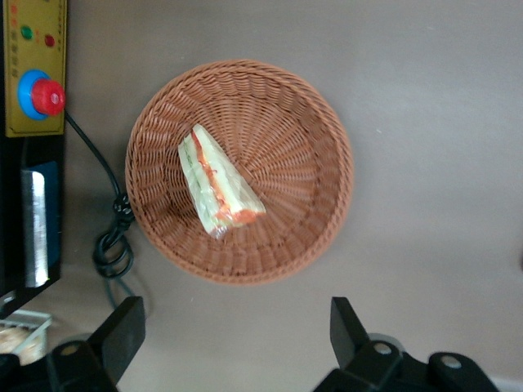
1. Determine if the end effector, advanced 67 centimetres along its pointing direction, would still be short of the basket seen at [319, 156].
no
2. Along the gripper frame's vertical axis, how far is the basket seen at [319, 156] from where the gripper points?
Move the gripper 6.6 centimetres up.
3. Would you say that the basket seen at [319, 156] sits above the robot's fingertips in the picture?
Yes.
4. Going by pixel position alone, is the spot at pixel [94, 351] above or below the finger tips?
In the image, the spot at pixel [94, 351] is below the finger tips.
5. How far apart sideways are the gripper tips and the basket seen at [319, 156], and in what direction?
Something like 9.0 centimetres right.
